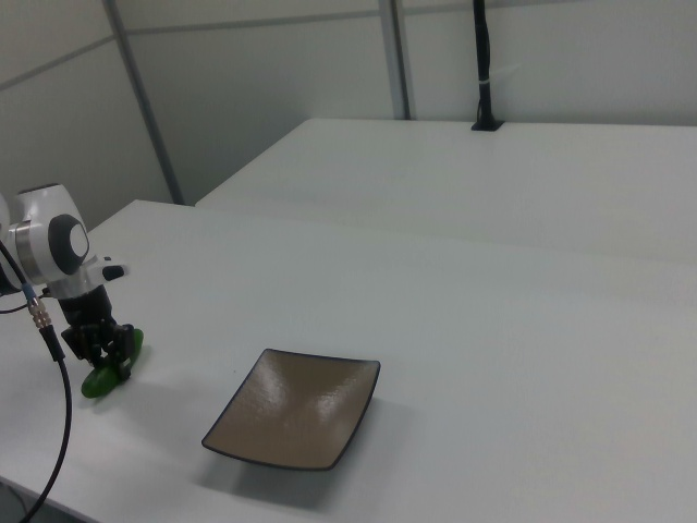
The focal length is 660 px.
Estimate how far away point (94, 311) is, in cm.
109.6
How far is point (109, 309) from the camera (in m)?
1.12
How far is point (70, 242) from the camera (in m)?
0.97
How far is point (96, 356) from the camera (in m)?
1.17
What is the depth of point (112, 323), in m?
1.13
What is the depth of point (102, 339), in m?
1.12
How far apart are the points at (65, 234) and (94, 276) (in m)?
0.13
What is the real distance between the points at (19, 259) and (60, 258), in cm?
5.5
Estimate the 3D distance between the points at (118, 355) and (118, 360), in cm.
0.7
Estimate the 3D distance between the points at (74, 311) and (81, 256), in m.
0.14
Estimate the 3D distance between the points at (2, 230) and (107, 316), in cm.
37.7
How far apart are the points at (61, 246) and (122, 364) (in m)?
0.28
